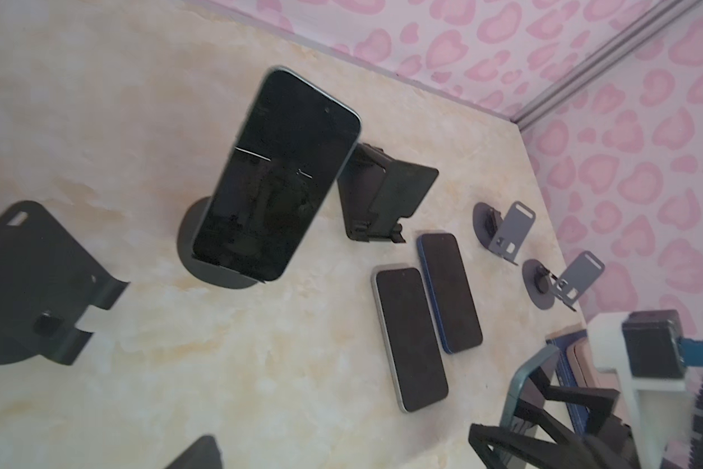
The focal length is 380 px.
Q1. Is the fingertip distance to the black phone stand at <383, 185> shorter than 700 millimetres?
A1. Yes

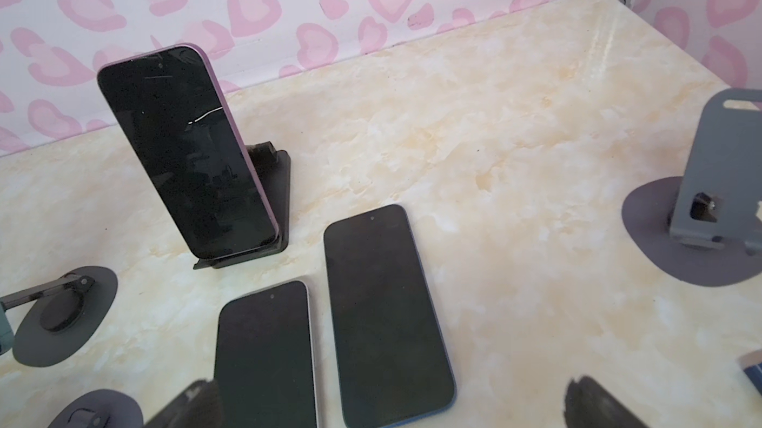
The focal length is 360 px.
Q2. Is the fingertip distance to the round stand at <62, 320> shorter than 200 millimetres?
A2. No

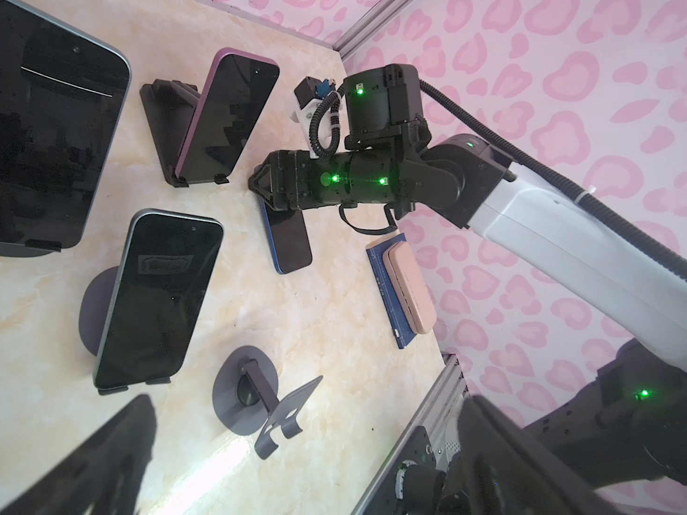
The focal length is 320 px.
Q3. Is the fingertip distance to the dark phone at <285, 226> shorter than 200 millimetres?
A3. No

